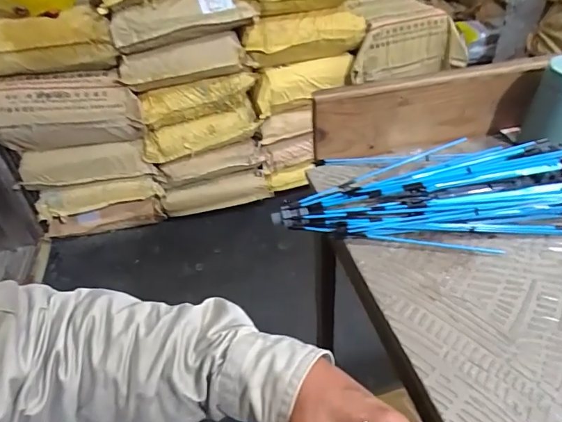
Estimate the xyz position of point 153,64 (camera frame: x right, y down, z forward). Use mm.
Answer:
(-396, -455, 1284)

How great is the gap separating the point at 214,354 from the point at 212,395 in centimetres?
2.6

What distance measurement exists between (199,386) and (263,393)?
5.1 cm

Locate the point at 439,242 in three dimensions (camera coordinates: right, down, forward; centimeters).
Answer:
(16.2, 3.2, 42.5)

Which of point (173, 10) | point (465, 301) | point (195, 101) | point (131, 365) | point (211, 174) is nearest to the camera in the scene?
point (131, 365)

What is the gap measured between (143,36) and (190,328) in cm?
115.1

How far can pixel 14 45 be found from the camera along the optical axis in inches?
44.61

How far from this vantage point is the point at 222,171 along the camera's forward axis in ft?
5.052

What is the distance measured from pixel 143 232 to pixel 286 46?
853mm

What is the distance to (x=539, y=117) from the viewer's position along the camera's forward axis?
1.722 feet

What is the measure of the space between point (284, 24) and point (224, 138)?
423 mm

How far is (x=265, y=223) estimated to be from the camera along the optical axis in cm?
153.3

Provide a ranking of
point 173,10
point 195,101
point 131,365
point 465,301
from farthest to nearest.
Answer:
point 195,101
point 173,10
point 465,301
point 131,365

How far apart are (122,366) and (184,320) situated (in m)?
0.052

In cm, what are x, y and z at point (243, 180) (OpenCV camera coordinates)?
(-14.4, -11.7, 157.5)

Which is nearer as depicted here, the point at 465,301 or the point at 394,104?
the point at 465,301

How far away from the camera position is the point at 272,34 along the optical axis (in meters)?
1.329

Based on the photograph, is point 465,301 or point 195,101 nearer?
point 465,301

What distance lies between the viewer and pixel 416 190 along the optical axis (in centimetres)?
42.3

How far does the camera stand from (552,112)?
1.667 ft

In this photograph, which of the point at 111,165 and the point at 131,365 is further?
the point at 111,165

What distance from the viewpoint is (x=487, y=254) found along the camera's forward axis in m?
0.414

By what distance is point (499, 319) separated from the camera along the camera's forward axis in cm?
35.7
